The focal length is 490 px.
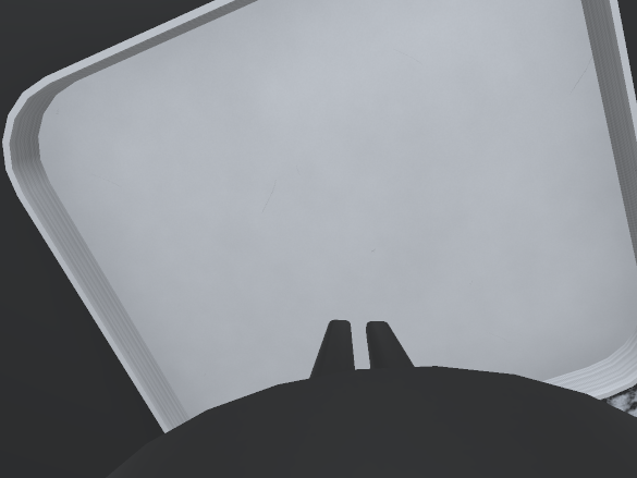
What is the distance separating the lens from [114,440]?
30.1cm

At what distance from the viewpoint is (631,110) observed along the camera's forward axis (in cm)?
20.3

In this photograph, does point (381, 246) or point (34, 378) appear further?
point (34, 378)

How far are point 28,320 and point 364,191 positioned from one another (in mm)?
198

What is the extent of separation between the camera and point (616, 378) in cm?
25.5

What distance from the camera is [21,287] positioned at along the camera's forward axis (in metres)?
0.27

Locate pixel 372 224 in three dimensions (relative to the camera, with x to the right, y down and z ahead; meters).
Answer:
(0.028, -0.007, 0.247)

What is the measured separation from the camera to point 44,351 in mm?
281

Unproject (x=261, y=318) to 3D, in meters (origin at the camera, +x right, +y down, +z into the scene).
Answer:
(-0.031, 0.043, 0.267)

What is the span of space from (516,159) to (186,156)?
0.16 meters

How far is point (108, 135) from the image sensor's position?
235mm

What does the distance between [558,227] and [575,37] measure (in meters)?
0.09

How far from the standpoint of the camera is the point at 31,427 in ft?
0.98

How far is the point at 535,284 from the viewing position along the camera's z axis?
0.839ft

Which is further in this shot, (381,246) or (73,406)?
(73,406)

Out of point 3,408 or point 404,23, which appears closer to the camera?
point 404,23

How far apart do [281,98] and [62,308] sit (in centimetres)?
16.7
